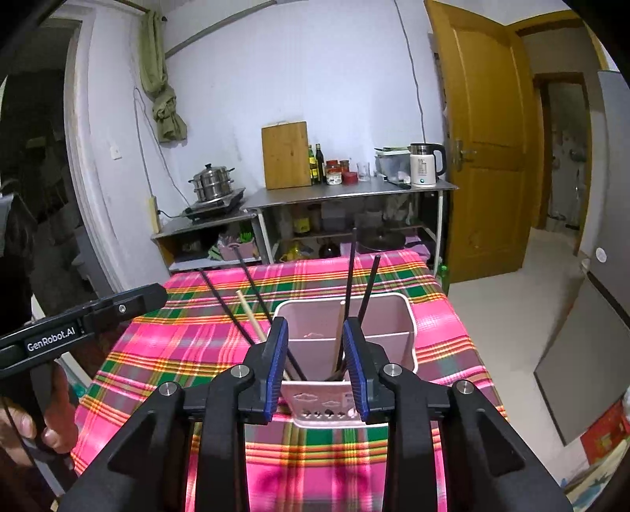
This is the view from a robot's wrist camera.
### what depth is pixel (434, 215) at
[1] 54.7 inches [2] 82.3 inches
[1] 54.7 inches

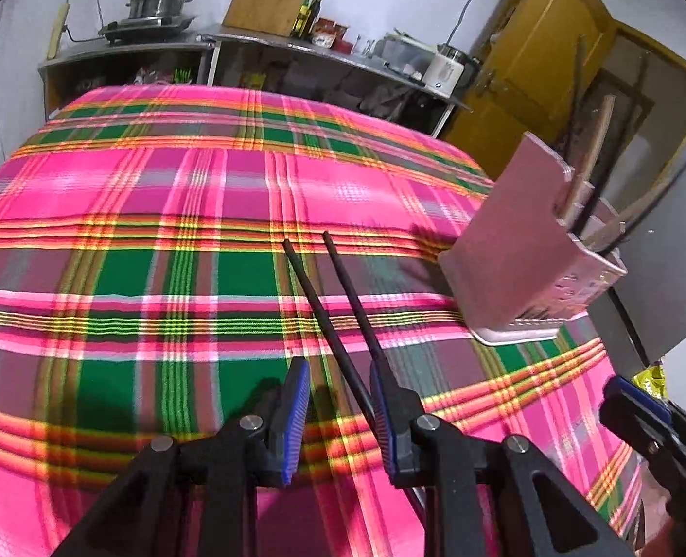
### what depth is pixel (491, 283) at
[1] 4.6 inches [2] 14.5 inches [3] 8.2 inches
[3] 8.2 inches

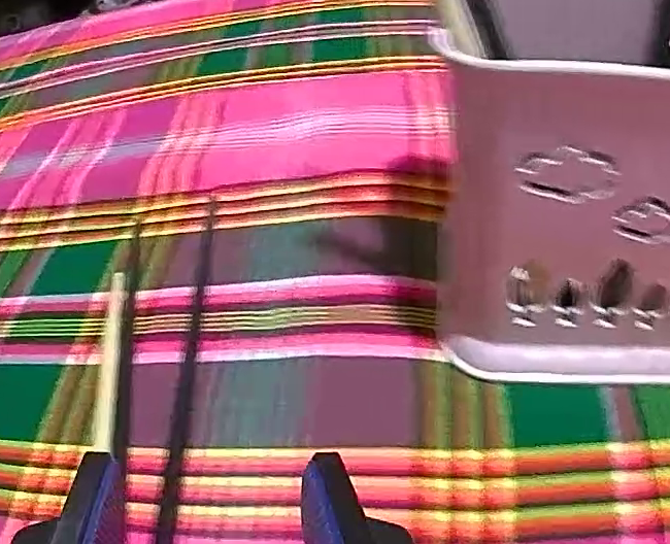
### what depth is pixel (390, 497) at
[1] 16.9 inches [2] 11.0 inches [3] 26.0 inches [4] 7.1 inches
[4] 7.1 inches

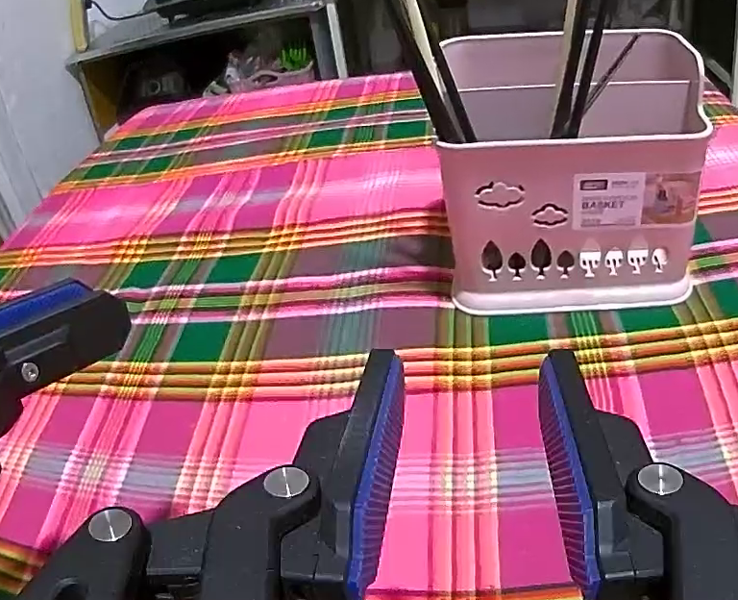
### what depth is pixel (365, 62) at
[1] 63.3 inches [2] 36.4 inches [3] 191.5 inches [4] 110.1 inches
[1] 63.3 inches

